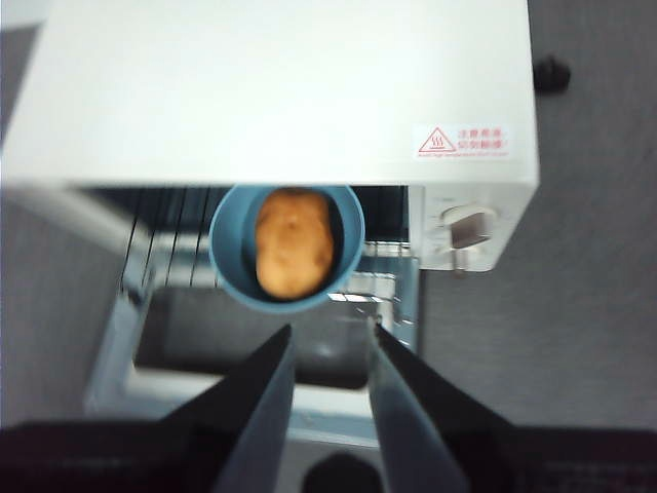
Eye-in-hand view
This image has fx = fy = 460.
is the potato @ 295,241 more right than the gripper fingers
nope
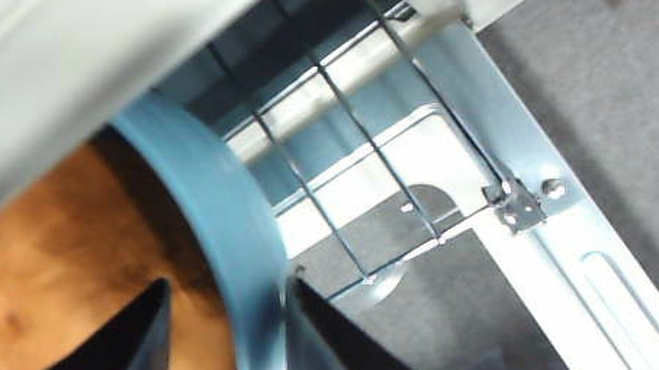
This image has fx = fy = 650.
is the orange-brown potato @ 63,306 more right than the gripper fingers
nope
